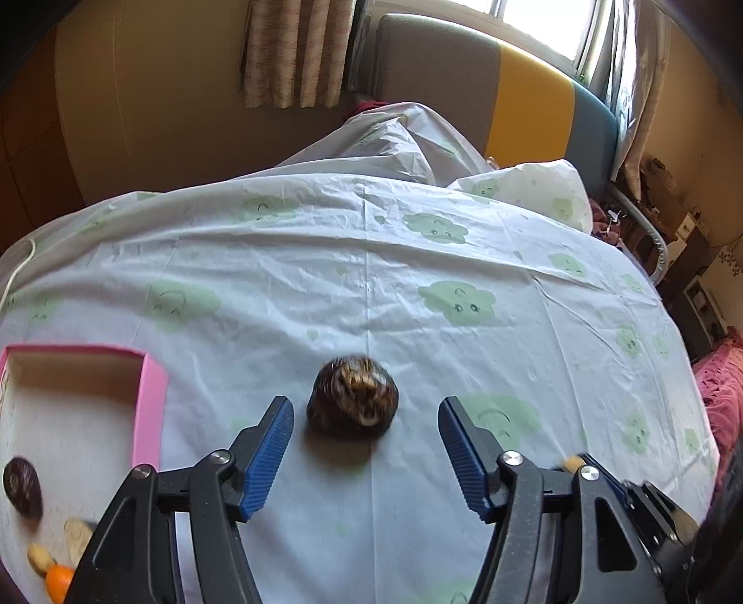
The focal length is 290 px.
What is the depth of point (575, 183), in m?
0.426
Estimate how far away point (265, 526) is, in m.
0.110
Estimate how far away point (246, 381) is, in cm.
15.5
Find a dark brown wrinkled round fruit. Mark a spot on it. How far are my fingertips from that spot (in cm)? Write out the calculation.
Where the fingertips would meet: at (364, 398), depth ≈ 13.1 cm
Dark brown wrinkled round fruit: at (354, 397), depth ≈ 13.7 cm
Forward = object depth - fingertip depth = 13.7 - 13.1 = 0.6 cm
Right of the fingertips ≈ -0.5 cm
Down from the fingertips ≈ 0.1 cm
Straight-line distance = √(forward² + right² + down²) = √(0.6² + (-0.5)² + 0.1²) = 0.8 cm
